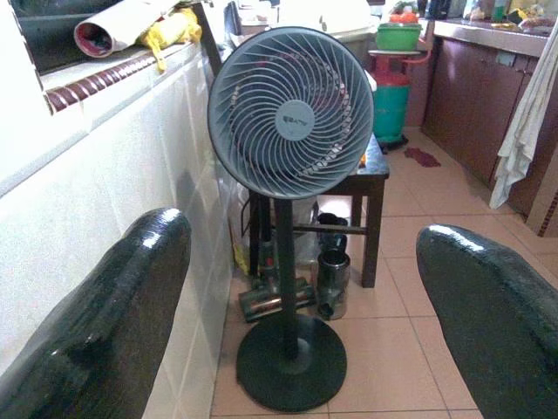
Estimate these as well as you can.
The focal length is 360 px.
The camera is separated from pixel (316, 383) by 84.3 centimeters.
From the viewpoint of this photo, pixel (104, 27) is 39.9 centimeters away.
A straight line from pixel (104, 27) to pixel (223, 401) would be 79.0 centimeters long.
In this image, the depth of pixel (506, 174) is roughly 137.3 centimeters.
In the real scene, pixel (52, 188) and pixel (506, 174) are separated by 152.0 centimeters, point to point.
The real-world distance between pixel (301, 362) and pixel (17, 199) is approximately 77.6 centimeters.
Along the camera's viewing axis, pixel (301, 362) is 88.2 centimeters out.
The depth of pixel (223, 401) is 83.6 centimeters.
